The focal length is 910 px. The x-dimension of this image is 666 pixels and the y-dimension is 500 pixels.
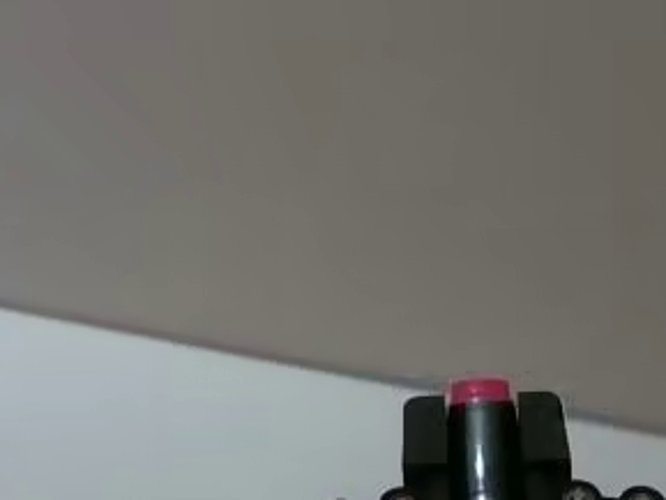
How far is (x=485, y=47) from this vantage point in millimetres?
285

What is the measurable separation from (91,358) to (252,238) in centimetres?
8.4

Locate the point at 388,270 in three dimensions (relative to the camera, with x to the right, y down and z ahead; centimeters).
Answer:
(2.2, 0.8, 36.1)

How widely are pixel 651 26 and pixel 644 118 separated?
3.3cm

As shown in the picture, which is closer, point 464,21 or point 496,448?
point 496,448

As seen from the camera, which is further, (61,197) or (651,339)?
(61,197)

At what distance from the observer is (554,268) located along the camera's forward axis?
33.3 centimetres

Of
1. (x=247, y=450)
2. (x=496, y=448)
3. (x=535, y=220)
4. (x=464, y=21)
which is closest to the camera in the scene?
(x=496, y=448)

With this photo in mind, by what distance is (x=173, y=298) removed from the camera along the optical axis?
411 mm

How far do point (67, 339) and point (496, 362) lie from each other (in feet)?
0.587

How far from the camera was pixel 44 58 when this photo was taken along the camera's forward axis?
13.90 inches

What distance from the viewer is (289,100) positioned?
0.326 metres

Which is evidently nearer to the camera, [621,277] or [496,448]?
[496,448]

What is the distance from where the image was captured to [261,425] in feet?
1.203

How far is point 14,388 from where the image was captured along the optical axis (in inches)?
15.23

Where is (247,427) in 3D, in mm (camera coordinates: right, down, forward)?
(-32, 68, 367)

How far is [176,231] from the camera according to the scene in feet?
1.268

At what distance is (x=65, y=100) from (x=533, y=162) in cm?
18.2

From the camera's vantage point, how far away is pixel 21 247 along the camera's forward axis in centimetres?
42.4

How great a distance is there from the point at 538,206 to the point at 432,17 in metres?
0.079

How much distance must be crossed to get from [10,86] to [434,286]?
18.3cm

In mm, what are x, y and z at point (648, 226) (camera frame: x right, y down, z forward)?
(110, -8, 306)

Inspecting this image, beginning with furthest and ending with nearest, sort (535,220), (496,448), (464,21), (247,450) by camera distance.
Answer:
(247,450) > (535,220) > (464,21) > (496,448)
